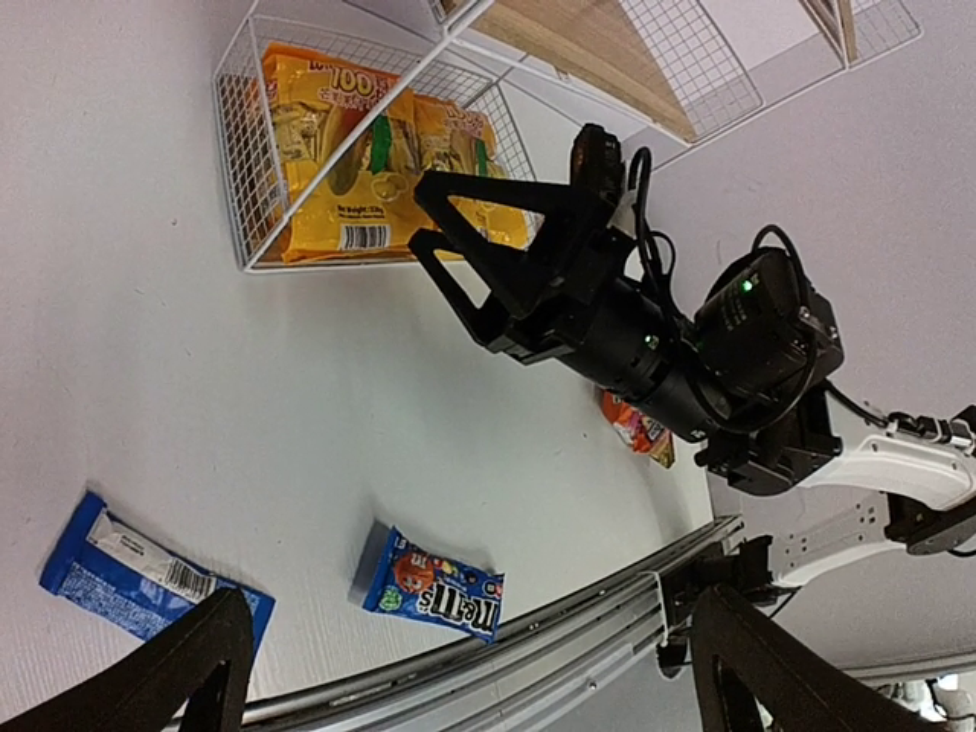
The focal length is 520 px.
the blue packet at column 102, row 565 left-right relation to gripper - left
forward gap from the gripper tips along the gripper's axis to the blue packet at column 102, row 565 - 4 in
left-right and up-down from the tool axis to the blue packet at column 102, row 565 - left: 8 in; down: 4 in
